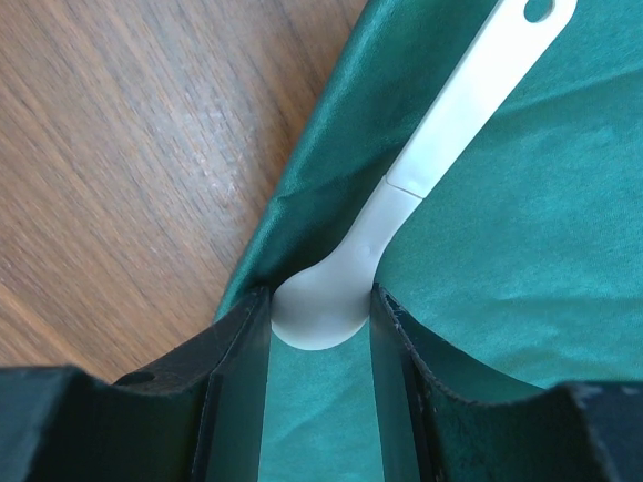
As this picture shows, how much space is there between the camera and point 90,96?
123 mm

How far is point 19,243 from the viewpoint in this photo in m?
0.15

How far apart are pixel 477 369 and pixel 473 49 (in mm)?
67

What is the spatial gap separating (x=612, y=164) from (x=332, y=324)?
0.330 ft

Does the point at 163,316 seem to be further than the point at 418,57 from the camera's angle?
Yes

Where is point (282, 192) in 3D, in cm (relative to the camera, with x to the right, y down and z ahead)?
(-1.2, -1.5, 13.1)

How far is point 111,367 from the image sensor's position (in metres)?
0.18

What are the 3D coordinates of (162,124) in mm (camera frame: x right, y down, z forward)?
(-46, -34, 127)

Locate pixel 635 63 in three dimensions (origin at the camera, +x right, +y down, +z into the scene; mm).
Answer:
(86, -49, 117)

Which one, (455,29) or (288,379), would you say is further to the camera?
(288,379)

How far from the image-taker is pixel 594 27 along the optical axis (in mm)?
113

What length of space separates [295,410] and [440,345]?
11.1 cm

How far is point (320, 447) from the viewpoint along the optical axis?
199 mm

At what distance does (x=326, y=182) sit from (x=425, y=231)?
38mm

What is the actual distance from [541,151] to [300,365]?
0.11 metres

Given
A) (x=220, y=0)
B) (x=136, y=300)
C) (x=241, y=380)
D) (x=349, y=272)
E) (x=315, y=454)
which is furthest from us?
(x=315, y=454)

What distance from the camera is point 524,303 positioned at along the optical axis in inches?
6.22

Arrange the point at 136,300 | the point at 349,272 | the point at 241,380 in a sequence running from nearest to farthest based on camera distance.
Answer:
the point at 241,380
the point at 349,272
the point at 136,300

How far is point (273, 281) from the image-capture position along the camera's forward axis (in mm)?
148

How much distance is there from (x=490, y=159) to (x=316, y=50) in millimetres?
60

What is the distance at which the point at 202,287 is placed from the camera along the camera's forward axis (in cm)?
15.6

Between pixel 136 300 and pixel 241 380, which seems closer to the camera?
pixel 241 380

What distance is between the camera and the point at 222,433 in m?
0.07
